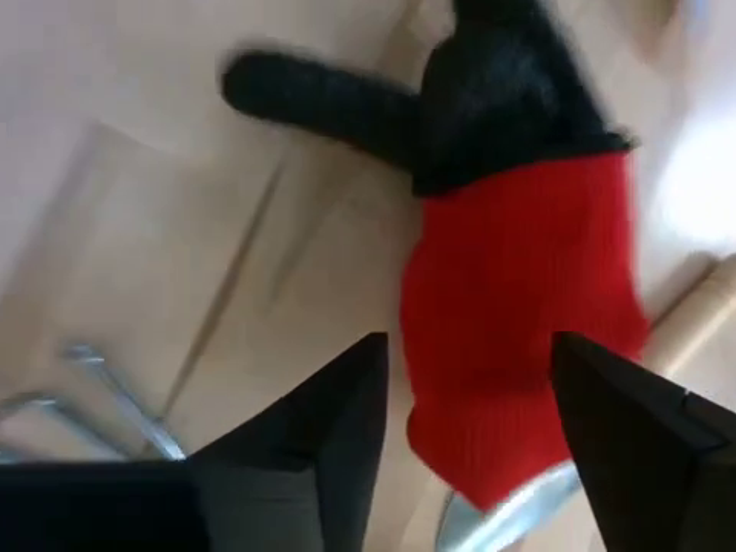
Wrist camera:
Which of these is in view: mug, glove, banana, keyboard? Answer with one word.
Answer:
Glove
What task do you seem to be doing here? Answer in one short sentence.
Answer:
I seem to be reaching down to pick up a glove.
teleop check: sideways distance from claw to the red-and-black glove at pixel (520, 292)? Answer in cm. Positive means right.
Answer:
1
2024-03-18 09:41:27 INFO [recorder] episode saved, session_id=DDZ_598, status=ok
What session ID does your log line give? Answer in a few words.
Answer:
DDZ_598
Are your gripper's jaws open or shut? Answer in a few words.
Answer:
They are open.
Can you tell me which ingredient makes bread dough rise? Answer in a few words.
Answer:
Yeast
